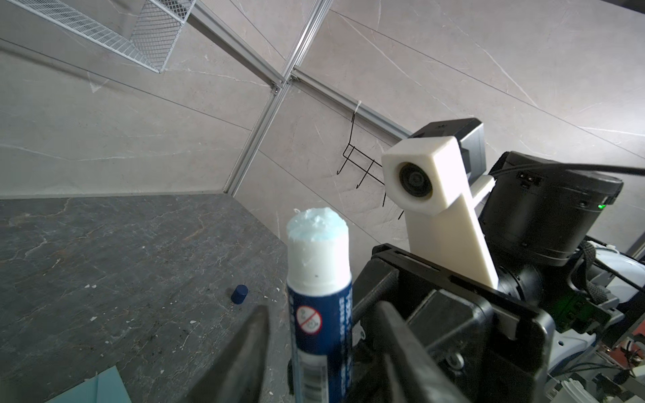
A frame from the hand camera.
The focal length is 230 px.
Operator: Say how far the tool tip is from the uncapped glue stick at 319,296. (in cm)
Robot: 2.5
